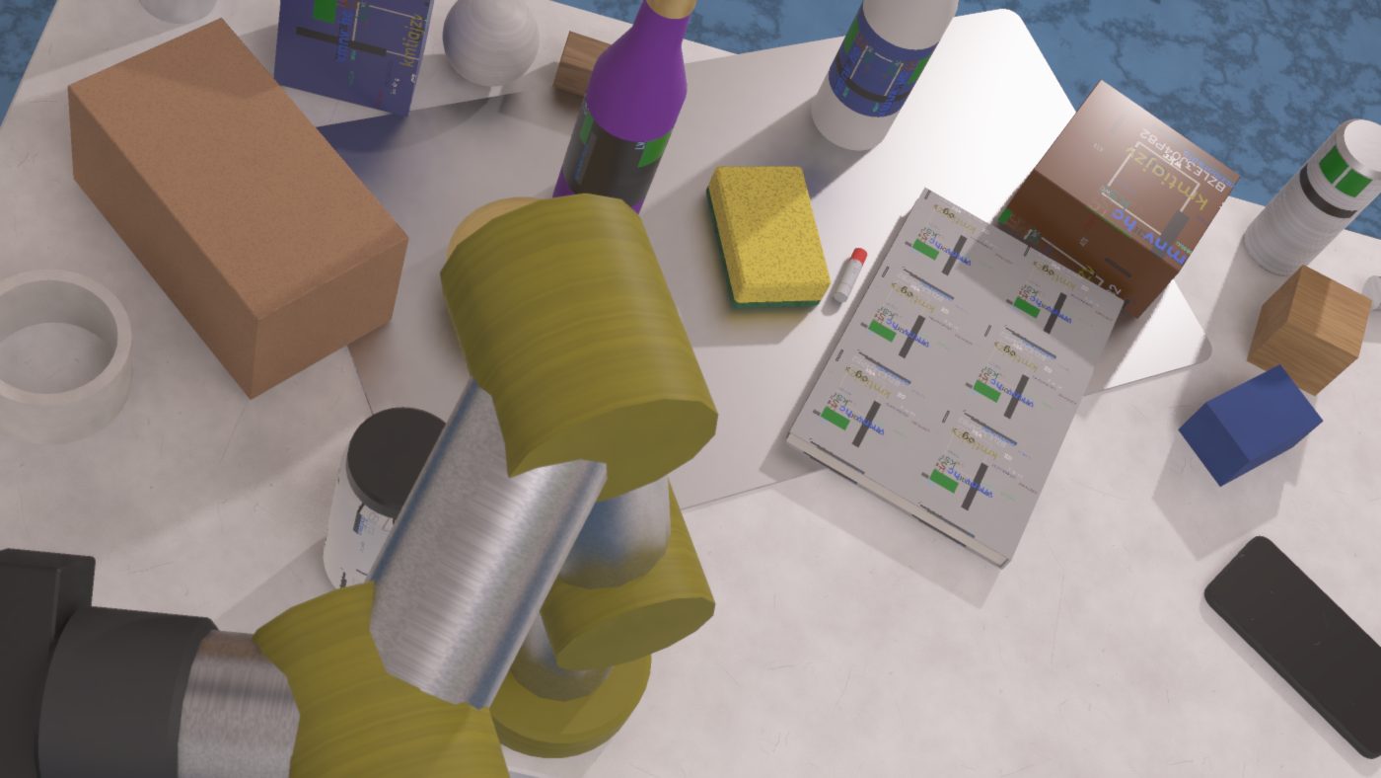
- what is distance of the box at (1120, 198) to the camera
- The estimated depth of the box at (1120, 198) from the camera is 1.27 meters.
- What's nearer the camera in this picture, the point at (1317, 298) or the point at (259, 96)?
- In this photo, of the point at (1317, 298) and the point at (259, 96), the one closer to the camera is the point at (259, 96).
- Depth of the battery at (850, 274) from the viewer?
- The battery at (850, 274) has a depth from the camera of 1.24 meters.
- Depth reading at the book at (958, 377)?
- Looking through the camera, the book at (958, 377) is about 1.21 meters away.
